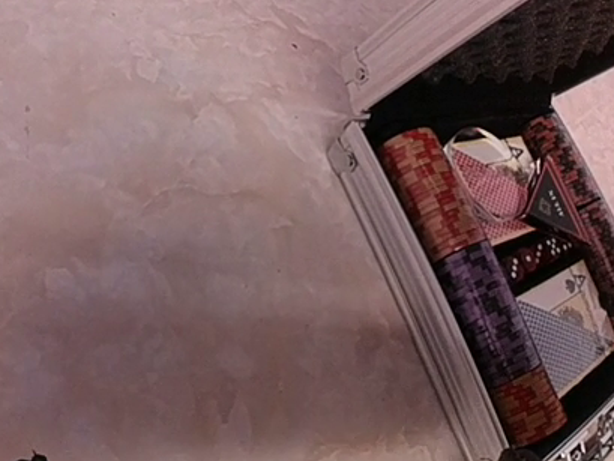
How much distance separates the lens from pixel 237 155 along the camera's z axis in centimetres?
27.2

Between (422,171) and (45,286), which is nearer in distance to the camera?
(45,286)

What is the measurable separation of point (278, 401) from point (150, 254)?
0.087 m

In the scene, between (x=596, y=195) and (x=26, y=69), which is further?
(x=596, y=195)

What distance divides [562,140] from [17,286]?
34.6cm

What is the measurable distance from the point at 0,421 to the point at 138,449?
5.7cm

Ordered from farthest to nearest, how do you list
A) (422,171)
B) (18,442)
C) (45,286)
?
(422,171), (45,286), (18,442)

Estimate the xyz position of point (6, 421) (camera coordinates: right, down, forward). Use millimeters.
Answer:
(-115, 75, 173)

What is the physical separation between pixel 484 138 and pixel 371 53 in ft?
0.347

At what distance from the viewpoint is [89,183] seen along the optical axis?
230mm

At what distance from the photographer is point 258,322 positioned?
9.39 inches

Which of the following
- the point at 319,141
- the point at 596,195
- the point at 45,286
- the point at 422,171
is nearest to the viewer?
the point at 45,286

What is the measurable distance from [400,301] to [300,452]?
0.314ft

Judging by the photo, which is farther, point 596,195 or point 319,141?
point 596,195

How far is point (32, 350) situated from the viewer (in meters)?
0.189

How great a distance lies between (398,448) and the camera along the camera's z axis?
0.241 metres

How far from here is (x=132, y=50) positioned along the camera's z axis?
0.894 ft

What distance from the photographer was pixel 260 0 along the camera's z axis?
0.335 metres

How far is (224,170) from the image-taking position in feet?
0.869

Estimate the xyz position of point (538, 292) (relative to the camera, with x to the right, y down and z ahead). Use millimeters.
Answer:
(137, 36, 292)

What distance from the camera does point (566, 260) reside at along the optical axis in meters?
0.331

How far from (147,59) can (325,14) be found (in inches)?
5.64

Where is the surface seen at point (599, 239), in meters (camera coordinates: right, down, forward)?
(0.200, 0.006, 0.326)
